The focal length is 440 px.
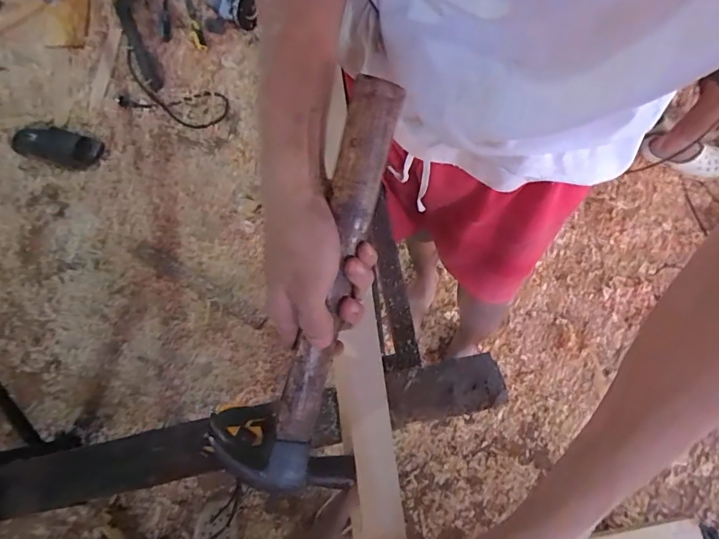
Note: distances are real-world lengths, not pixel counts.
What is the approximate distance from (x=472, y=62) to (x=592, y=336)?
117.8 cm

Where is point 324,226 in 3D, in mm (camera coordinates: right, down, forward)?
(-23, -29, 306)

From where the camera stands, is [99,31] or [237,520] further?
[99,31]

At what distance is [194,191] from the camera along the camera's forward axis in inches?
59.27

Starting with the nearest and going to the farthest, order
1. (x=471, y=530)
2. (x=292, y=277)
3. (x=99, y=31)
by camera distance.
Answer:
(x=292, y=277)
(x=471, y=530)
(x=99, y=31)

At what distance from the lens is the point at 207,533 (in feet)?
3.771

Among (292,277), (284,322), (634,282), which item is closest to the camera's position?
(292,277)

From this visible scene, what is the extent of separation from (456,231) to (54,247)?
4.534 feet

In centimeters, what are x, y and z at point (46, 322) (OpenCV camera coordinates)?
(-90.0, 15.5, 136.0)

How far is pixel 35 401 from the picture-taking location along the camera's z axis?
129.5cm

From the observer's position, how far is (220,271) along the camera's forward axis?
141.5 centimetres

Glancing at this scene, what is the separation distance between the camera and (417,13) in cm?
33.4

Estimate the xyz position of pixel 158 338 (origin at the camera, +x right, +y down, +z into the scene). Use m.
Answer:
(-0.579, 0.201, 1.338)

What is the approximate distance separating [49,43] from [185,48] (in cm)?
54.0

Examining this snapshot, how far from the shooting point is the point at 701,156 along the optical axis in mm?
1357

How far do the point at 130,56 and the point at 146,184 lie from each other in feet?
1.750

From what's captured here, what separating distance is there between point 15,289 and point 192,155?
65.6 cm

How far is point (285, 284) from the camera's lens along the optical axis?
30.2cm

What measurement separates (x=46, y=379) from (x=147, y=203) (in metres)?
0.590

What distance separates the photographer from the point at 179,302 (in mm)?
1376

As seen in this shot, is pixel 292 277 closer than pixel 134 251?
Yes

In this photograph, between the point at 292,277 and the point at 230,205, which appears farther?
the point at 230,205

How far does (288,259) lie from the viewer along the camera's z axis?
0.977 feet
